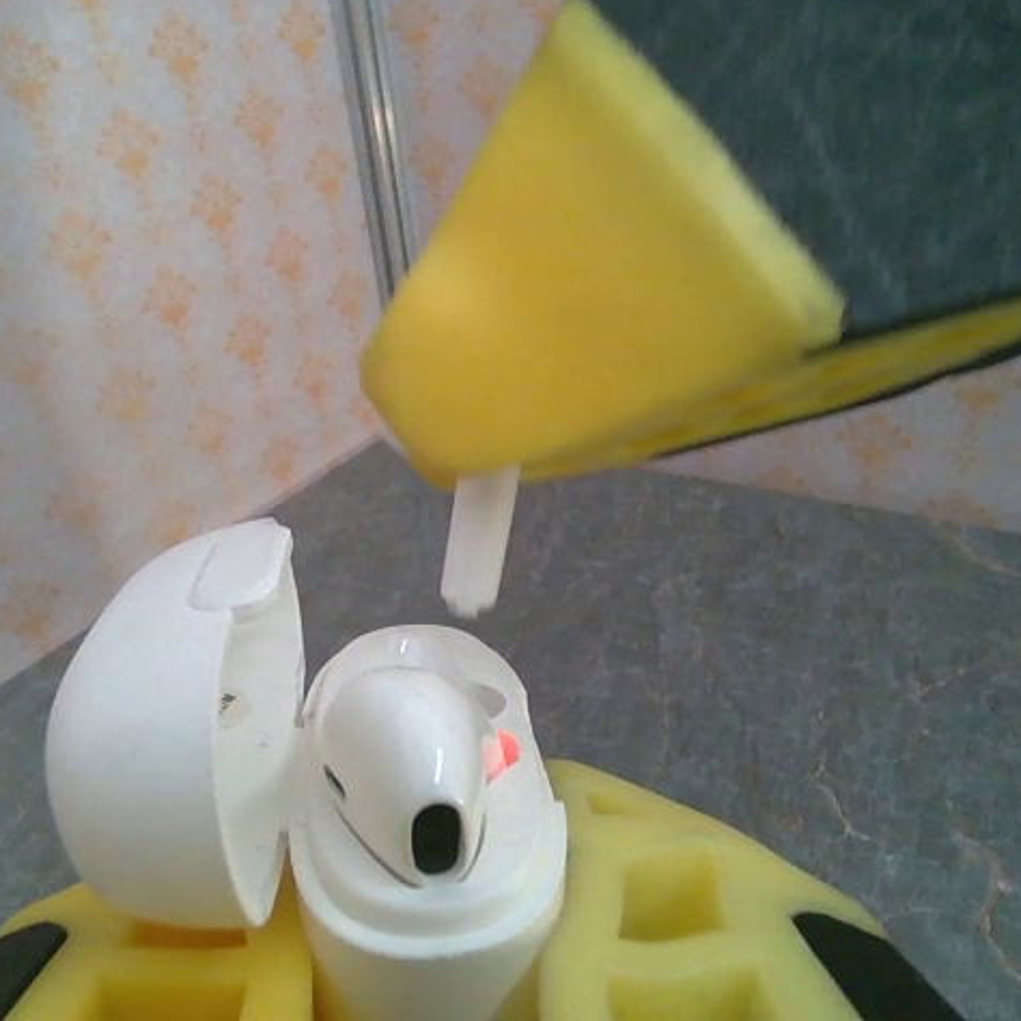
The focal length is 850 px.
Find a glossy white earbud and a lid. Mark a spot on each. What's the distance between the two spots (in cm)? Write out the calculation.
Glossy white earbud: at (401, 735), depth ≈ 5.7 cm
Lid: at (182, 688), depth ≈ 5.5 cm
Difference in the image plane ≈ 1.5 cm
Depth difference = 5.7 - 5.5 = 0.2 cm
Straight-line distance = √(difference in the image plane² + depth difference²) = √(1.5² + 0.2²) = 1.5 cm
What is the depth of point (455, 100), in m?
0.802
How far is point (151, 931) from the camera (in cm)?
6.0
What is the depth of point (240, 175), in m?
0.756
